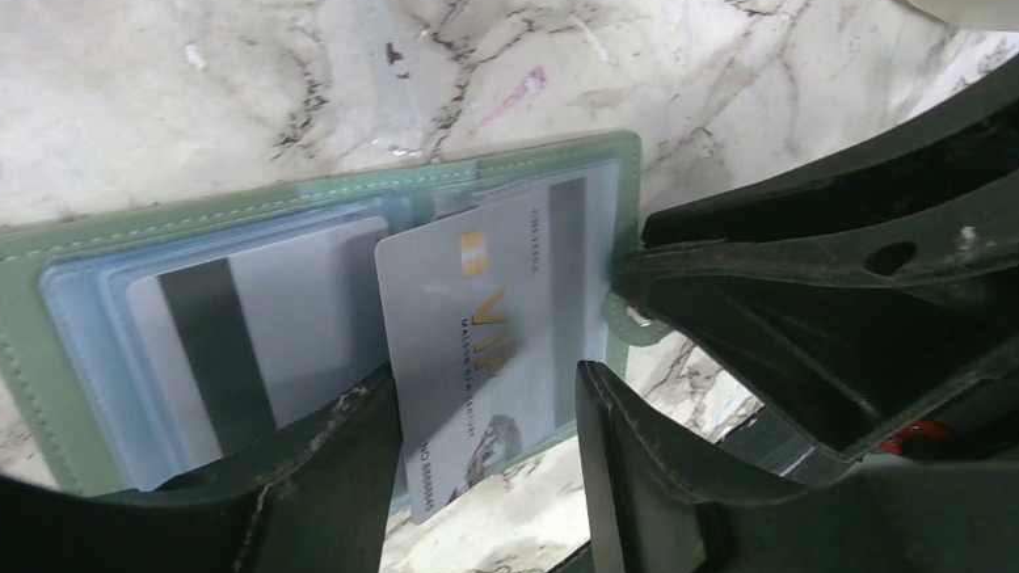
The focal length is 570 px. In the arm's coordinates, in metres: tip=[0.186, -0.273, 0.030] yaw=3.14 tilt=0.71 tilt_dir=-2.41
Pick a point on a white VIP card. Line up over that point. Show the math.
White VIP card: at (466, 272)
Going straight down, the gripper lands at: (471, 355)
Offset right in the picture ~ -0.001 m
Offset up in the picture ~ 0.025 m
Picture right, in the arm's axes = (cos(yaw), sin(yaw)) = (cos(3.14), sin(3.14)) = (-1.000, 0.002)
Picture up, in the arm's axes = (-sin(yaw), cos(yaw)) = (-0.002, -1.000)
Move = offset right * picture right + offset up * picture up = -0.001 * (-1.000, 0.002) + 0.025 * (-0.002, -1.000) = (0.001, -0.025) m
Goal = tip + move = (0.186, -0.273) + (0.001, -0.025) = (0.187, -0.298) m
Distance to move = sqrt(0.001**2 + (-0.025)**2) = 0.025 m
Lined up before moving (within 0.02 m)? 0.025 >= 0.02, so no
